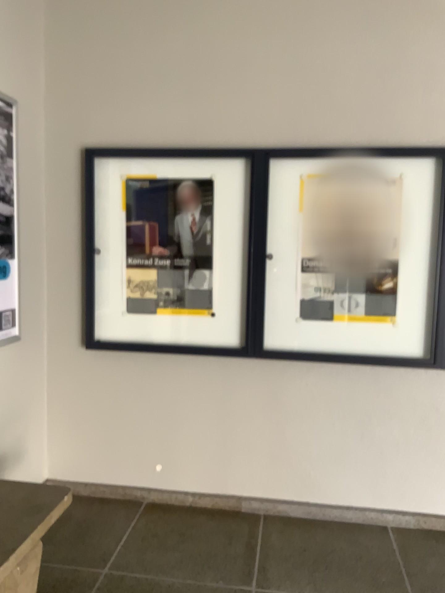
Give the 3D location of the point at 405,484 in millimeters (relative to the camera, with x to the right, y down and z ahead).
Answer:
(990, 1030, 2730)

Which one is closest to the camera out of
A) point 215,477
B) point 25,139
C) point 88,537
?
point 88,537

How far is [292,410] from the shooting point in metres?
2.78

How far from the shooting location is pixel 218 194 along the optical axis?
2.73m

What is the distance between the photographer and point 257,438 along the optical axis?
282 centimetres

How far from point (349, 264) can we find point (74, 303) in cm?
156

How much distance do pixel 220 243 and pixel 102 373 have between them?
102 cm

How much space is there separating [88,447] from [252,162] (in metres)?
1.89

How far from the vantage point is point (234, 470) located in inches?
112

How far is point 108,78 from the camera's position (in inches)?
108

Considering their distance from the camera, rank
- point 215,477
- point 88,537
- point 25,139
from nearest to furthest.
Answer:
point 88,537, point 25,139, point 215,477

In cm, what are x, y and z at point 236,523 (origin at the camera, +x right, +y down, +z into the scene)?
(7, 121, 266)

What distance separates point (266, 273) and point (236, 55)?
1.16 m

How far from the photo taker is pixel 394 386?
2.69m

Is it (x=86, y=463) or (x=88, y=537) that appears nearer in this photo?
(x=88, y=537)

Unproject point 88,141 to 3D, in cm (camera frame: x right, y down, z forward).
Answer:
(-75, -85, 280)

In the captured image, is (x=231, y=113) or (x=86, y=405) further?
(x=86, y=405)

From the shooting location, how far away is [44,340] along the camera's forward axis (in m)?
2.92

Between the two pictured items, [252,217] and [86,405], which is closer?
[252,217]

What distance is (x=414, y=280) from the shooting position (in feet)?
8.55

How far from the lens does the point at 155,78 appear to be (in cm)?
271

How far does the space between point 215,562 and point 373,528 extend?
0.87 m

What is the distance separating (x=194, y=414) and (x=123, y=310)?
0.72 metres
